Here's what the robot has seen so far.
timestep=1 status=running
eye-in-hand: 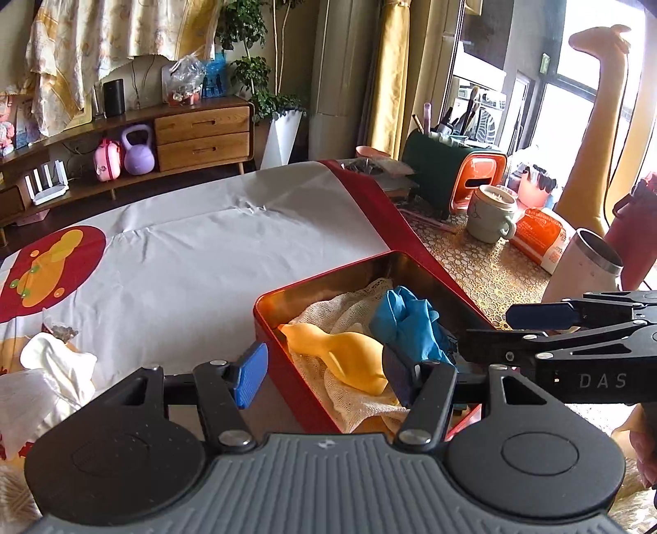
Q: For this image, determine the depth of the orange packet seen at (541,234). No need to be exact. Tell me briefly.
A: About 17 inches from the camera.
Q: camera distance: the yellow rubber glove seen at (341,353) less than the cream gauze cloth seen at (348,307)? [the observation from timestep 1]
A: Yep.
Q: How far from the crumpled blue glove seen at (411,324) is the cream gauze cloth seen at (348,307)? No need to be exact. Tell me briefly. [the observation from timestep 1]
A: Straight line: 3 inches.
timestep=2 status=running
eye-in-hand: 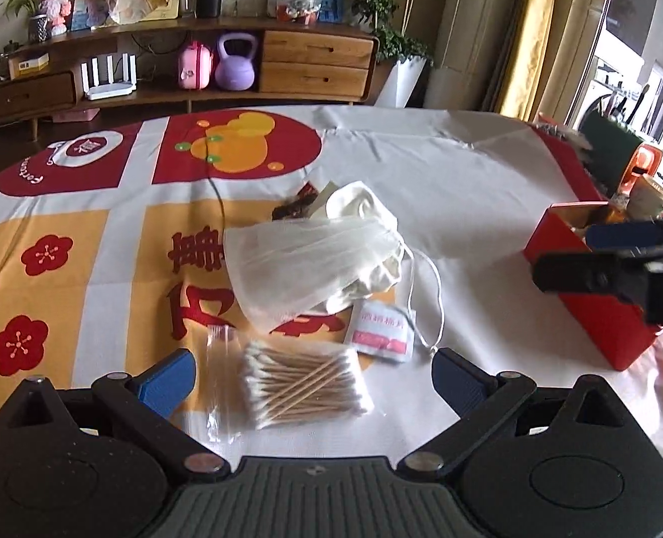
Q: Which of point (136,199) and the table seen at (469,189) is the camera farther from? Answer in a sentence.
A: The farther one is the table seen at (469,189).
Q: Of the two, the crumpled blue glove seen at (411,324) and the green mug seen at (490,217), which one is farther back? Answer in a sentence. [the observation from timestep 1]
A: The green mug is further away.
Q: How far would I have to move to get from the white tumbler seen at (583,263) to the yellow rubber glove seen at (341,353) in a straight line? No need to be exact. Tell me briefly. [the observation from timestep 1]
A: Close to 12 inches.
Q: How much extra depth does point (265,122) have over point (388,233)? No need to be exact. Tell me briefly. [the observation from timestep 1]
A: About 39 inches.
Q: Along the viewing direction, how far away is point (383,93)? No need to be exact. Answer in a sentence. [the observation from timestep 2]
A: Its depth is about 63 inches.
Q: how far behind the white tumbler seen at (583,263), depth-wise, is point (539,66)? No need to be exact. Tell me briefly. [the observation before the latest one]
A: Just about 55 inches.
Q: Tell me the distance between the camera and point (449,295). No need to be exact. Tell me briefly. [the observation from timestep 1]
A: 11 inches from the camera.
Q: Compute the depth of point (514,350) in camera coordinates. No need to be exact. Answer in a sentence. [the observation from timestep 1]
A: The depth is 5 inches.
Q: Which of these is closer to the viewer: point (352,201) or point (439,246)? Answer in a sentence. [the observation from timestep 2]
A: Point (352,201) is in front.
